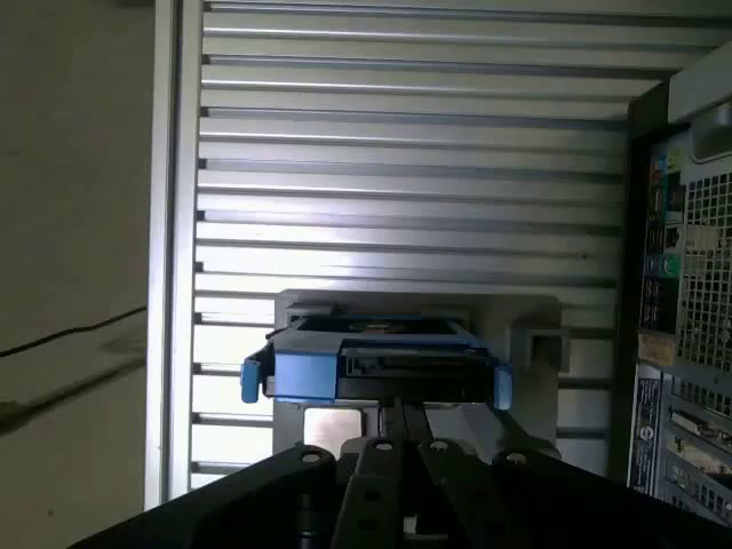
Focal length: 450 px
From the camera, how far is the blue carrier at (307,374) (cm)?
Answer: 18.8
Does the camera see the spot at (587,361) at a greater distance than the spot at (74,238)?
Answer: No
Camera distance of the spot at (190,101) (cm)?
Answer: 34.4
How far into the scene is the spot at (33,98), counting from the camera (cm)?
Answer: 116.2
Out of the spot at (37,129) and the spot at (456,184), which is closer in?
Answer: spot at (456,184)
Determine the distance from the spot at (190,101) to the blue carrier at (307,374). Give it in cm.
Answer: 26.1
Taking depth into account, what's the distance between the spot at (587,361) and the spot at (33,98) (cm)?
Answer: 143.1
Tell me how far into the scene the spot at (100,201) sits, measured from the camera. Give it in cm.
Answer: 115.7
